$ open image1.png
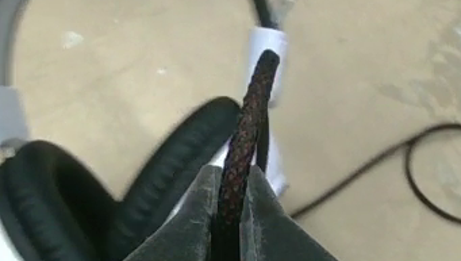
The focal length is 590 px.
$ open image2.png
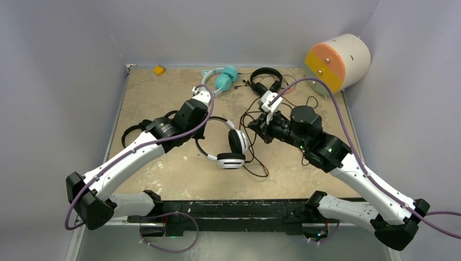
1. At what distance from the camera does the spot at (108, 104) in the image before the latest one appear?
487 mm
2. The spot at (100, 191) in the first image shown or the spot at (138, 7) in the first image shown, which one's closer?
the spot at (100, 191) in the first image shown
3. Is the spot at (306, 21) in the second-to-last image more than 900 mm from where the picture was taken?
nope
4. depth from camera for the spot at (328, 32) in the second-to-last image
513 mm
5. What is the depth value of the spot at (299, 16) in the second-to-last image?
518 mm
